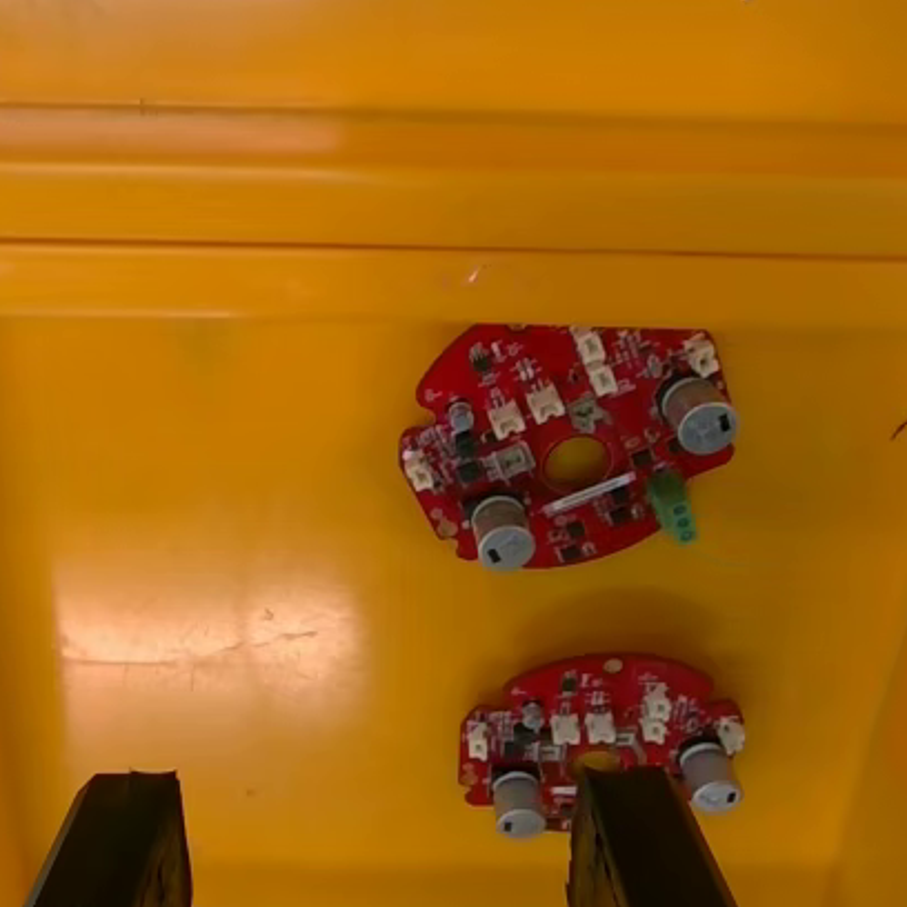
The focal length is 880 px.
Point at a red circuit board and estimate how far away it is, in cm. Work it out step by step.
Position in the image: (519, 399)
Edge pixels: (401, 444), (732, 451)
Apparent span = √((732 − 401)² + (451 − 444)²) = 331 px
Actual span ≈ 9.5 cm
Depth = focal length × actual span ÷ apparent span = 880 × 9.5 ÷ 331 = 25.3 cm
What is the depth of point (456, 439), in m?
0.241
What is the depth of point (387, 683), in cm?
28.6
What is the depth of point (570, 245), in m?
0.169
